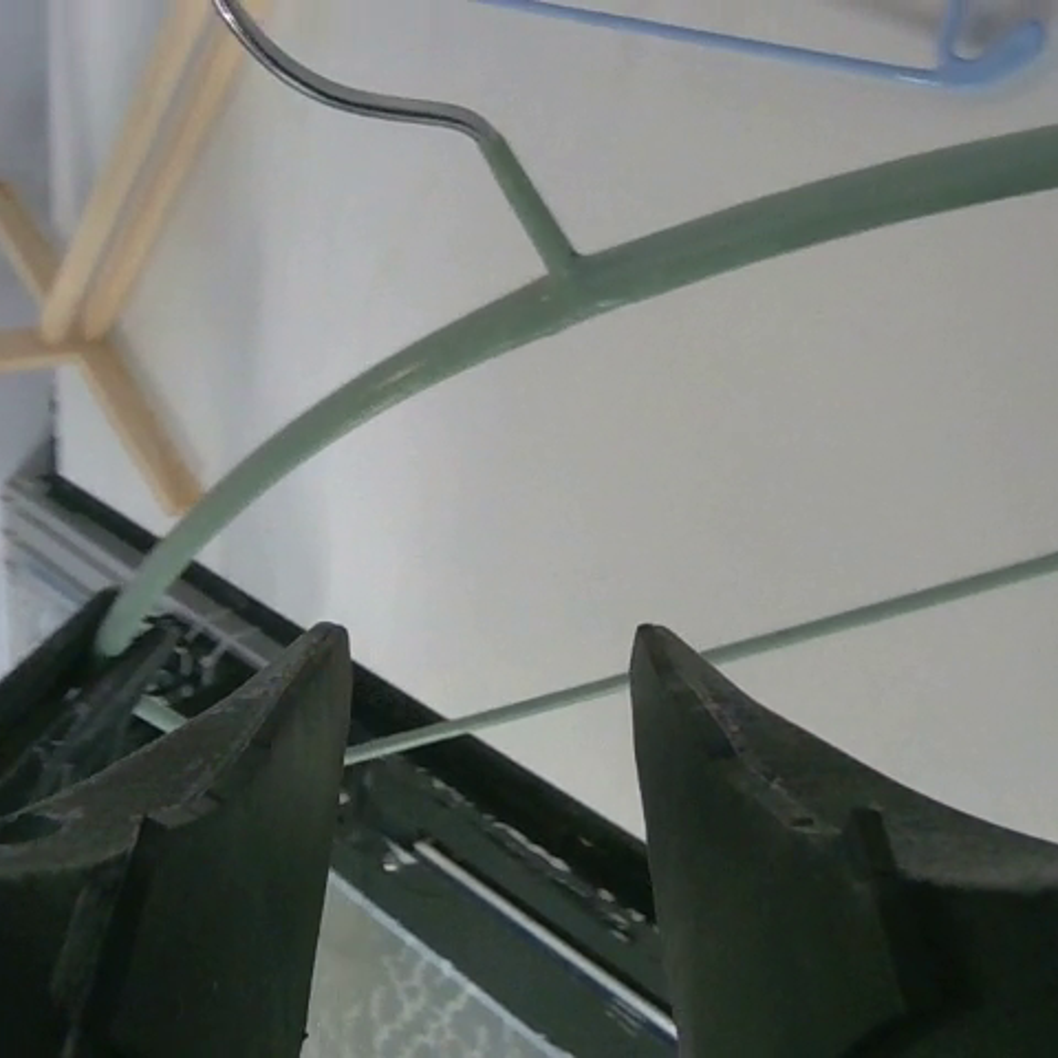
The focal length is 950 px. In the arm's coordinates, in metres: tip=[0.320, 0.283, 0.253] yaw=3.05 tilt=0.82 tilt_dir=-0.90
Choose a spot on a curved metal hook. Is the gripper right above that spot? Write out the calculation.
Curved metal hook: pixel (366, 104)
Spot straight below the gripper: (905, 396)
Gap right in the picture ≈ -0.249 m
Gap up in the picture ≈ 0.107 m
Picture right, in the arm's axes = (cos(yaw), sin(yaw)) = (cos(3.05), sin(3.05)) = (-0.996, 0.091)
Picture up, in the arm's axes = (-sin(yaw), cos(yaw)) = (-0.091, -0.996)
Move = gap right · picture right + gap up · picture up = -0.249 · (-0.996, 0.091) + 0.107 · (-0.091, -0.996) = (0.238, -0.129) m
Target = tip + move = (0.320, 0.283) + (0.238, -0.129) = (0.558, 0.154) m
Distance to move = √(0.238² + (-0.129)²) = 0.271 m
Lined up (within 0.02 m)? 0.271 ≥ 0.02, so no
